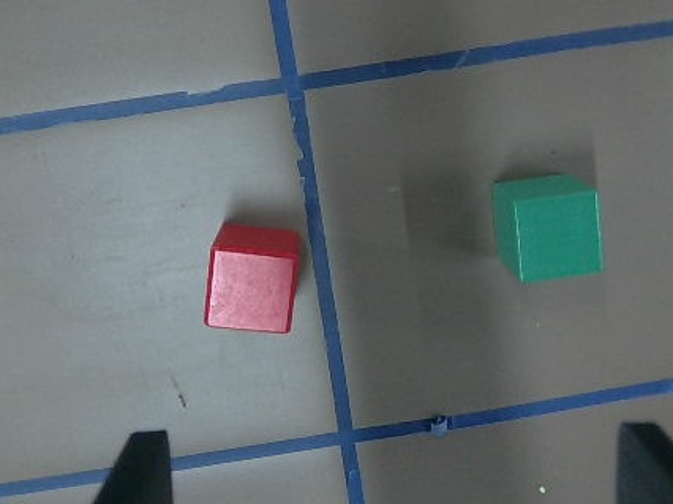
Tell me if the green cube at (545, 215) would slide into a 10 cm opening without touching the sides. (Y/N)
Y
